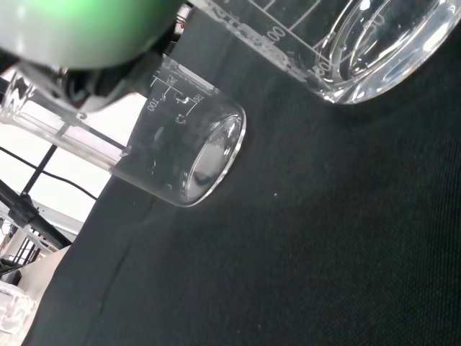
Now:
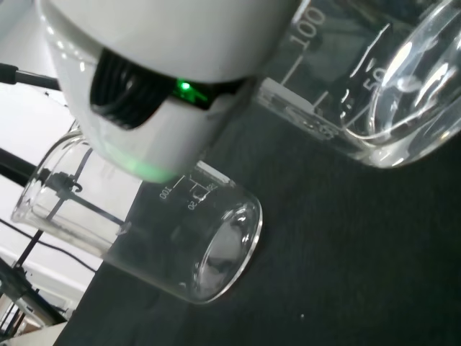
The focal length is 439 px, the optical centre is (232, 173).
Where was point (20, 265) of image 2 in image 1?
[26, 193]
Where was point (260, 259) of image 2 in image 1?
[241, 163]
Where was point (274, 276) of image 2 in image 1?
[252, 174]
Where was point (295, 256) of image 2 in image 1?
[271, 154]
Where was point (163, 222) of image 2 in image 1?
[150, 128]
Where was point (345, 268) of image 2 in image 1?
[311, 157]
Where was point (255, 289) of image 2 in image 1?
[235, 187]
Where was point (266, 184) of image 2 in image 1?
[251, 97]
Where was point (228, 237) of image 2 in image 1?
[213, 145]
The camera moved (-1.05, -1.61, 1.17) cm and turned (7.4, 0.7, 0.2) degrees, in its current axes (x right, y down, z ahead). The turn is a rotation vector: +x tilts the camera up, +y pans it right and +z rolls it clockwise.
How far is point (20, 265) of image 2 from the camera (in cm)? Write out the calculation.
Match in image 1: (26, 193)
Lens distortion: small
Corrected for the turn = (26, 193) rotated by (-7.4, -0.7, -0.2) degrees = (17, 252)
Parallax in y = 252 − 265 = -13 px
Pixels from centre = 252 − 173 = 79 px
Depth = (focal length × move down − pixels from centre × move ahead) / parallax = (439 × (-1.61) − 79 × 1.17) / (-13) = (-706.79 − 92.43) / (-13) = -799.22 / (-13) = 61.5 cm
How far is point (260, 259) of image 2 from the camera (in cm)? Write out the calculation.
Match in image 1: (241, 163)
Lens distortion: small
Corrected for the turn = (241, 163) rotated by (-7.4, -0.7, -0.2) degrees = (236, 220)
Parallax in y = 220 − 259 = -39 px
Pixels from centre = 220 − 173 = 47 px
Depth = (focal length × move down − pixels from centre × move ahead) / parallax = (439 × (-1.61) − 47 × 1.17) / (-39) = (-706.79 − 54.99) / (-39) = -761.78 / (-39) = 19.5 cm
